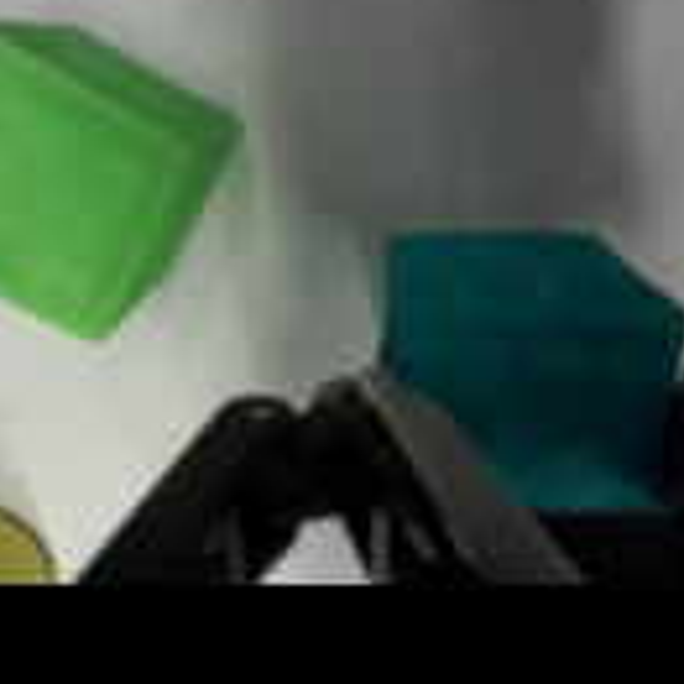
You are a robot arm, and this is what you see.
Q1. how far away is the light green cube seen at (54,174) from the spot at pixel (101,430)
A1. Approximately 11.2 centimeters

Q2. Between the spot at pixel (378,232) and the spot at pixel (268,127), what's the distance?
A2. Approximately 4.5 centimeters

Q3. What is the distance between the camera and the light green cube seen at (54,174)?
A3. Approximately 14.0 centimeters

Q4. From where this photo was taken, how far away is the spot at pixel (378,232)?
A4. Approximately 19.2 centimeters

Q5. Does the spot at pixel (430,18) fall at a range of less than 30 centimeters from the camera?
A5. Yes

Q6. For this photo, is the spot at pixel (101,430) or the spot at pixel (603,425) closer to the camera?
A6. The spot at pixel (603,425)

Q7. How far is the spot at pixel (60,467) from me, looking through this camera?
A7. Approximately 23.5 centimeters

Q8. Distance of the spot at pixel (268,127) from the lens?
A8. Approximately 18.2 centimeters

